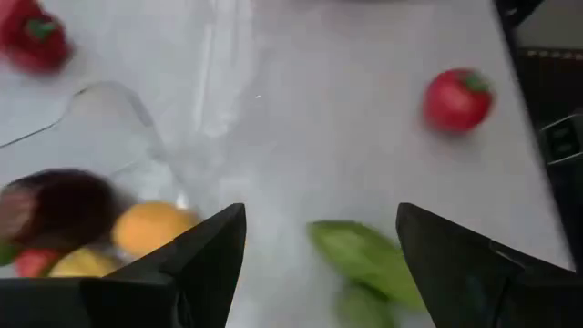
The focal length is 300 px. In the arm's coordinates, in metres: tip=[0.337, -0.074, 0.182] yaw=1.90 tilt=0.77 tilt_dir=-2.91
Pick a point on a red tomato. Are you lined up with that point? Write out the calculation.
Red tomato: pixel (458, 95)
Spot straight below the gripper: (288, 268)
Offset right in the picture ≈ 0.174 m
Offset up in the picture ≈ 0.167 m
Picture right, in the arm's axes = (cos(yaw), sin(yaw)) = (cos(1.90), sin(1.90)) = (-0.323, 0.946)
Picture up, in the arm's axes = (-sin(yaw), cos(yaw)) = (-0.946, -0.323)
Move = offset right × picture right + offset up × picture up = 0.174 × (-0.323, 0.946) + 0.167 × (-0.946, -0.323) = (-0.214, 0.111) m
Target = tip + move = (0.337, -0.074) + (-0.214, 0.111) = (0.123, 0.037) m
Distance to move = √((-0.214)² + 0.111²) = 0.241 m
Lined up (within 0.02 m)? 0.241 ≥ 0.02, so no
